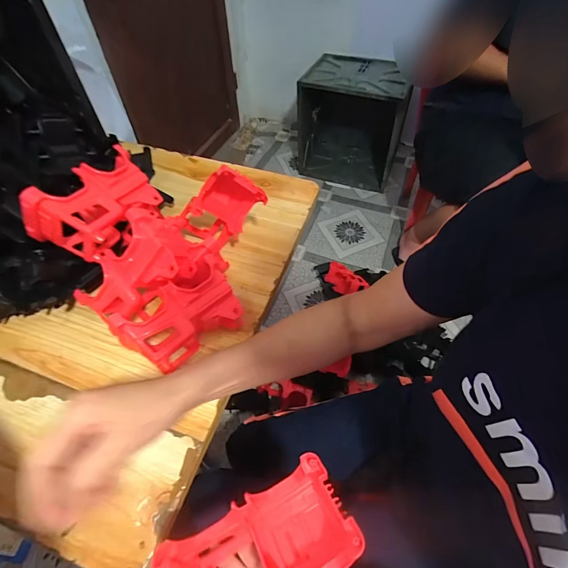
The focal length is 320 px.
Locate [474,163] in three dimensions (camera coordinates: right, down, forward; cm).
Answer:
(66.0, -41.9, 110.7)

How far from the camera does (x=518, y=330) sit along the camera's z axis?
33.2cm

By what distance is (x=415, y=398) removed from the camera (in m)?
0.511

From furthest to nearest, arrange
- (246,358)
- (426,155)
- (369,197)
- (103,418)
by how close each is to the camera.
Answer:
(369,197), (426,155), (246,358), (103,418)

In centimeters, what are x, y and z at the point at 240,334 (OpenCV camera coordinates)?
(-6.1, 7.0, 44.5)

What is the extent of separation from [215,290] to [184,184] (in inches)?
13.41

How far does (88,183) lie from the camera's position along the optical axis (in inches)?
15.45

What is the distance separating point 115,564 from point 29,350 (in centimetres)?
28.6

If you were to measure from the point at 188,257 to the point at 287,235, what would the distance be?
21.2cm

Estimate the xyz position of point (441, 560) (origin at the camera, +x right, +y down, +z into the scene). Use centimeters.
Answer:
(16.9, 29.6, 34.2)

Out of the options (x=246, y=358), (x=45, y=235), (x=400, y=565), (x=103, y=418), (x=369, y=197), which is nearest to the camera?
(x=103, y=418)

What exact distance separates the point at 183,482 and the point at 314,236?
1.088 meters

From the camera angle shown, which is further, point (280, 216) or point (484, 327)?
point (280, 216)

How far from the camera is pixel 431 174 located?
3.726ft

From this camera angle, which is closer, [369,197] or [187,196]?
[187,196]

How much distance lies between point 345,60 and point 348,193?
592 millimetres

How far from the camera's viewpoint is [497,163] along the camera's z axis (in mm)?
1112

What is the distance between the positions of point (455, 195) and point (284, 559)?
1.253 m

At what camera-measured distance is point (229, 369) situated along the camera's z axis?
30.2cm

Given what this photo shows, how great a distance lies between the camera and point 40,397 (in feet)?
1.287

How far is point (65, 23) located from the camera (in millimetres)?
831

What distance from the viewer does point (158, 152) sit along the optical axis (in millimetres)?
699

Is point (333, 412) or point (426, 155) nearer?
point (333, 412)
